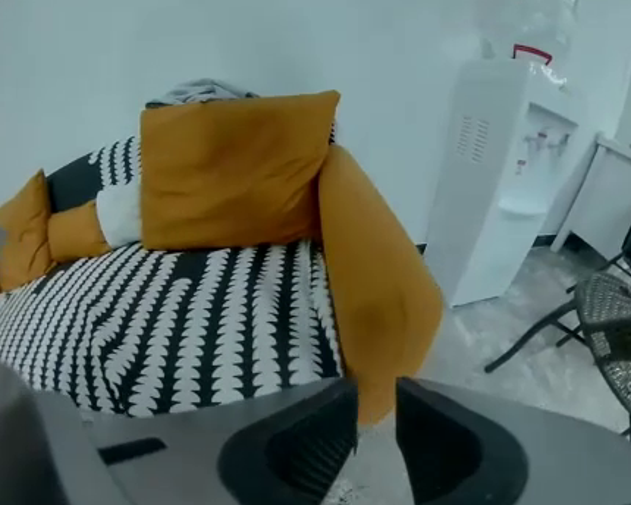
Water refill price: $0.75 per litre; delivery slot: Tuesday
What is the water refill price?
$0.75 per litre
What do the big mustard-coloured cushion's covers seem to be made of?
The cushion cover seems to be made of fabric.
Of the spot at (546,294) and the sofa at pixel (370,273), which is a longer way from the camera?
the spot at (546,294)
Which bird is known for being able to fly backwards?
The hummingbird
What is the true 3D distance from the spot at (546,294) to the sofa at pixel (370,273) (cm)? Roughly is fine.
about 117 centimetres
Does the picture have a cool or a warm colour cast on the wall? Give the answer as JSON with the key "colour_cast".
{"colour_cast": "cool"}
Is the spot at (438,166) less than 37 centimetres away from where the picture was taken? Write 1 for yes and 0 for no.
0
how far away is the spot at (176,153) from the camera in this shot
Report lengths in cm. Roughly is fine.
about 47 centimetres
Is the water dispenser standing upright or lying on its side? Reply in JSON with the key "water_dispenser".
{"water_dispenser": "upright"}
